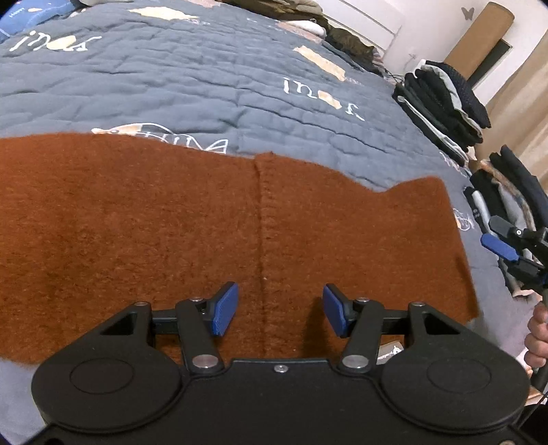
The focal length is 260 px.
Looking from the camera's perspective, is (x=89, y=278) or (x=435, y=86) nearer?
(x=89, y=278)

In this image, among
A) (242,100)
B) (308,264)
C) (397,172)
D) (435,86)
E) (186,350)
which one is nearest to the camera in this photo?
(186,350)

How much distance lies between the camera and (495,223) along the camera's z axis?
0.196 m

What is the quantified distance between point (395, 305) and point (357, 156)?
9.80 inches

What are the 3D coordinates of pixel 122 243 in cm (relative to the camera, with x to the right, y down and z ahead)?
(-9.7, 1.1, 13.4)

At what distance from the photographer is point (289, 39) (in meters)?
0.759

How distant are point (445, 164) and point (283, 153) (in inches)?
23.52

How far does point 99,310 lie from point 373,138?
49.4 cm

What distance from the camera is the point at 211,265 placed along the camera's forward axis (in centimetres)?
15.6

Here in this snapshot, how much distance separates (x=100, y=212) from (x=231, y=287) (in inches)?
3.94

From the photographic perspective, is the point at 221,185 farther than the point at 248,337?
Yes

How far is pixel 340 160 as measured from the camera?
33.6 centimetres

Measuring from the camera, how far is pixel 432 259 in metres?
0.244

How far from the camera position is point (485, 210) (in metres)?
0.518

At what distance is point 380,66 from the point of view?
1.363m

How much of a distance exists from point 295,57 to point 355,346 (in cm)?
74.3

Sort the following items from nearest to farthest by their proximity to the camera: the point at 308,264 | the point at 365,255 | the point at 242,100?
the point at 308,264, the point at 365,255, the point at 242,100

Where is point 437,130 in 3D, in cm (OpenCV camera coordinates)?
(53.8, -32.8, 71.8)

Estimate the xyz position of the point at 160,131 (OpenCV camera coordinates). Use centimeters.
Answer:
(-11.6, -9.0, 21.3)

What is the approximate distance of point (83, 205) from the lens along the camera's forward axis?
131mm

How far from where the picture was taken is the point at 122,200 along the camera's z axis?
0.149 metres

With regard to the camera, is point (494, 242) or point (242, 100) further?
point (242, 100)

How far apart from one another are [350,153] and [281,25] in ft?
3.217
